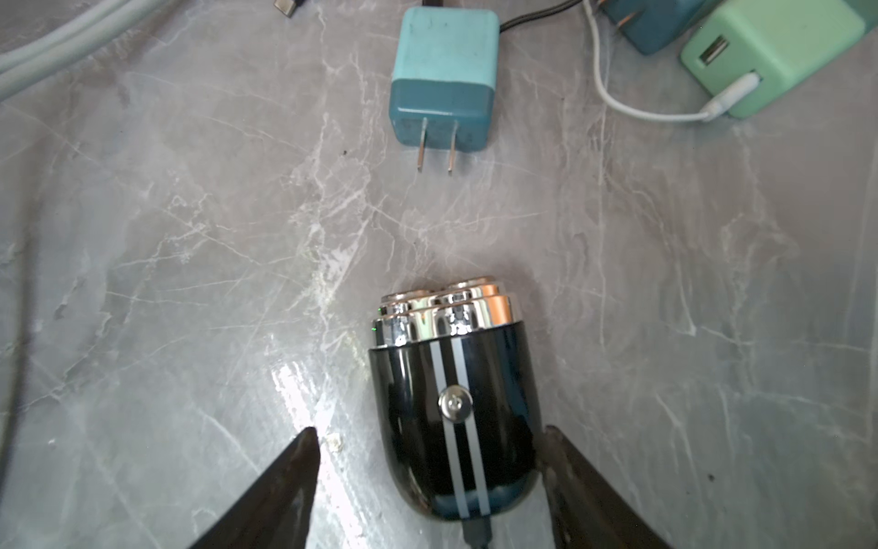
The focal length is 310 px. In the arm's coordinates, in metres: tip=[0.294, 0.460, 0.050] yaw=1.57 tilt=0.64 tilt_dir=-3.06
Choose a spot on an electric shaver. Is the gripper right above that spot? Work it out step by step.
Electric shaver: pixel (456, 404)
Going straight down, the gripper lands at: (431, 444)
Offset right in the picture ≈ 0.008 m
Offset up in the picture ≈ 0.011 m
Picture right, in the arm's axes = (cos(yaw), sin(yaw)) = (cos(1.57), sin(1.57)) = (0.001, 1.000)
Picture up, in the arm's axes = (-sin(yaw), cos(yaw)) = (-1.000, 0.001)
Move = offset right * picture right + offset up * picture up = 0.008 * (0.001, 1.000) + 0.011 * (-1.000, 0.001) = (-0.011, 0.008) m
New position = tip + move = (0.294, 0.460) + (-0.011, 0.008) = (0.283, 0.468) m
Distance to move = sqrt((-0.011)^2 + 0.008^2) = 0.014 m
Lined up (within 0.02 m)? 0.014 < 0.02, so yes
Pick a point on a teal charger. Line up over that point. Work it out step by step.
Teal charger: pixel (444, 71)
Going straight down, the gripper lands at: (431, 444)
Offset right in the picture ≈ 0.004 m
Offset up in the picture ≈ 0.124 m
Picture right, in the arm's axes = (cos(yaw), sin(yaw)) = (cos(1.57), sin(1.57)) = (0.001, 1.000)
Picture up, in the arm's axes = (-sin(yaw), cos(yaw)) = (-1.000, 0.001)
Move = offset right * picture right + offset up * picture up = 0.004 * (0.001, 1.000) + 0.124 * (-1.000, 0.001) = (-0.124, 0.004) m
New position = tip + move = (0.294, 0.460) + (-0.124, 0.004) = (0.170, 0.464) m
Distance to move = sqrt((-0.124)^2 + 0.004^2) = 0.124 m
Lined up before the move (within 0.02 m)? 0.124 >= 0.02, so no
